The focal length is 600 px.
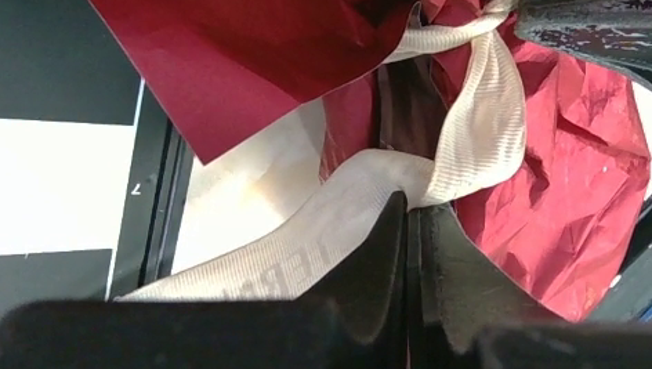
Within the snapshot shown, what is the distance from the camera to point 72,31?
0.143 m

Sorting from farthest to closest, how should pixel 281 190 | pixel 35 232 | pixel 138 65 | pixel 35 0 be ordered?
pixel 281 190
pixel 35 232
pixel 35 0
pixel 138 65

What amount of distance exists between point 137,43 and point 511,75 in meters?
0.084

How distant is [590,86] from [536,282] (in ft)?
0.218

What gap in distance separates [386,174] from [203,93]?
56 millimetres

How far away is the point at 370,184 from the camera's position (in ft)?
0.468

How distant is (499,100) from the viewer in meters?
0.134

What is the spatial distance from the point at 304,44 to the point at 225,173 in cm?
9.1

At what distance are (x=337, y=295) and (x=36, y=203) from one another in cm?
10.2

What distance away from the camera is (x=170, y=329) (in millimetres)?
36

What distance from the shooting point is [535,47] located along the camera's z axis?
0.498 feet

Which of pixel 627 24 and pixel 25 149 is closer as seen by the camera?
pixel 627 24

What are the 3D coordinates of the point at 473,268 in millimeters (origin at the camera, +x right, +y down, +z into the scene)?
(23, 13, 93)

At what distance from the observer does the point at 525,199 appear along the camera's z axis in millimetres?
169

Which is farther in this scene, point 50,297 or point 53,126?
point 50,297

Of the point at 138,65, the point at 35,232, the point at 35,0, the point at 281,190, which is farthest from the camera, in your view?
the point at 281,190

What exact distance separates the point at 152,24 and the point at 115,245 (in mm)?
93

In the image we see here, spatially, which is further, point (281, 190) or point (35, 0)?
point (281, 190)

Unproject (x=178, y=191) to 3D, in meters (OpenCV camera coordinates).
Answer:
(-0.040, 0.001, 0.174)

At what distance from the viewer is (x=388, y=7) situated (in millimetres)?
125

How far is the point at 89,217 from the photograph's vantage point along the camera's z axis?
6.54 inches

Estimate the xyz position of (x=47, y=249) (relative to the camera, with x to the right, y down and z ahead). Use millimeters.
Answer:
(-69, 16, 165)

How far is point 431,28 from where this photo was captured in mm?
129
